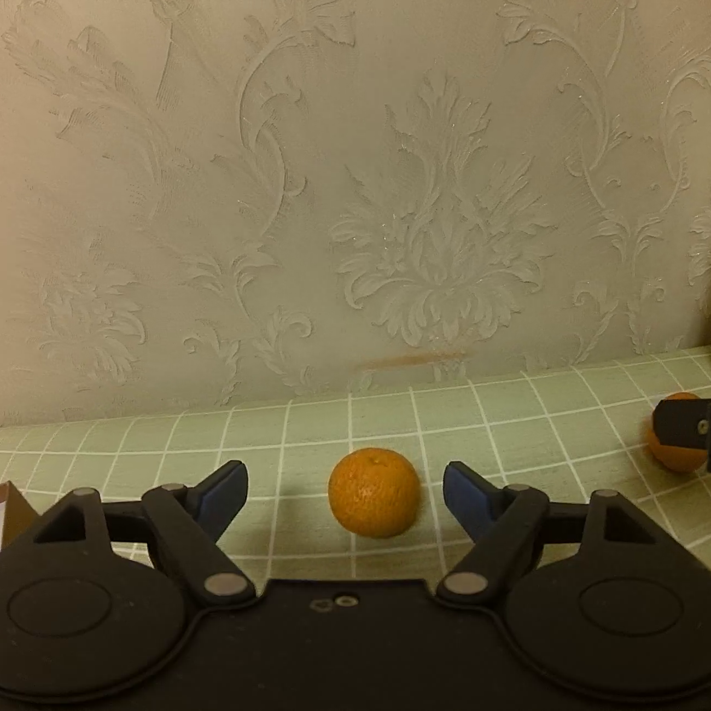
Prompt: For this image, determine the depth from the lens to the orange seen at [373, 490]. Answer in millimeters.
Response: 155 millimeters

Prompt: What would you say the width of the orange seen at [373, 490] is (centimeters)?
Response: 3.8 centimeters

